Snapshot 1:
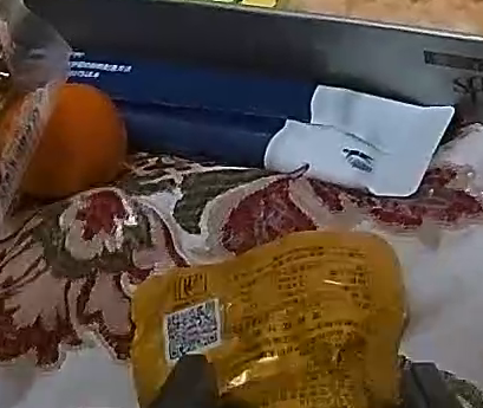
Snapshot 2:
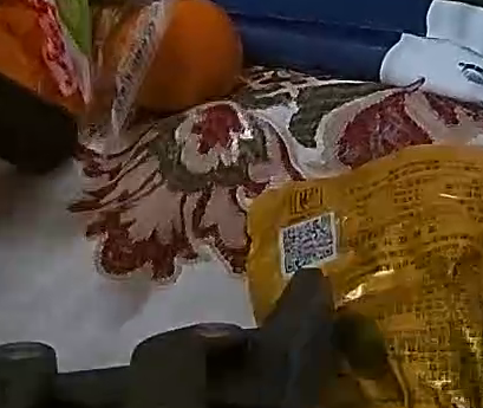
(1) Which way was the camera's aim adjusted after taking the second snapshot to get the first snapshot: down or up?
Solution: Up.
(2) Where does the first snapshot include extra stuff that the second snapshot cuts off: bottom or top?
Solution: Top.
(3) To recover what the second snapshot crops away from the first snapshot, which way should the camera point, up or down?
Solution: Up.
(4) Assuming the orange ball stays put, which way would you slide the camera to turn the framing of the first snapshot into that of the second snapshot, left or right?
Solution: Left.
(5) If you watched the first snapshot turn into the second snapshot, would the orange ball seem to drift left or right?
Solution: Right.
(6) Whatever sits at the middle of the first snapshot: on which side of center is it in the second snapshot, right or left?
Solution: Right.
